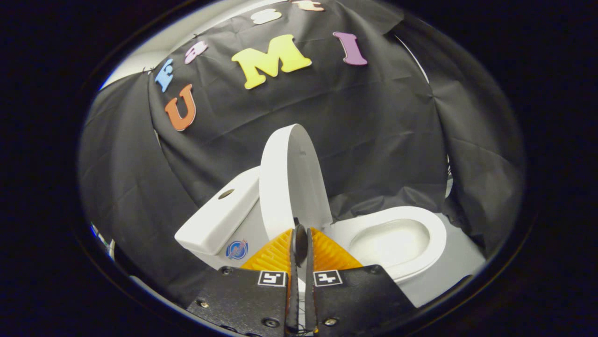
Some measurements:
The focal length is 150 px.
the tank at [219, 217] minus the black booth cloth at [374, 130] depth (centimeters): -62.9
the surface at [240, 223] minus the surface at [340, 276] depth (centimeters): 18.1
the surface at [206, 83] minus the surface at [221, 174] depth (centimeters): -33.2
